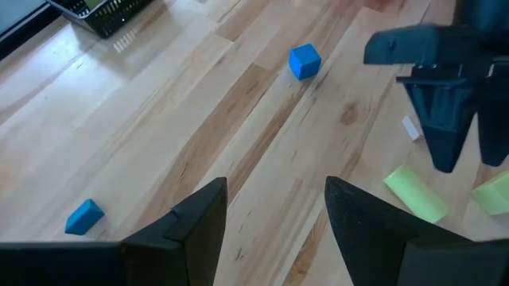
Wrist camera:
1. Trimming the image upward from its lower edge, which of the blue cube at pixel <304, 60> or the blue wedge is the last to be trimmed off?
[A] the blue cube [B] the blue wedge
A
2. Would cropping away the left half of this picture keep the blue wedge in view?
[A] yes [B] no
B
3. Moving the blue cube at pixel <304, 60> only sideways to close the gap with the blue wedge, does it go right or left?
[A] left [B] right
A
4. To come at the blue cube at pixel <304, 60> from its side facing the gripper, should you approach it from its right or left, in the camera's view?
[A] right [B] left
B
5. Going from the bottom of the image toward the top, which do you get to later: the blue cube at pixel <304, 60> or the blue wedge?
[A] the blue cube [B] the blue wedge
A
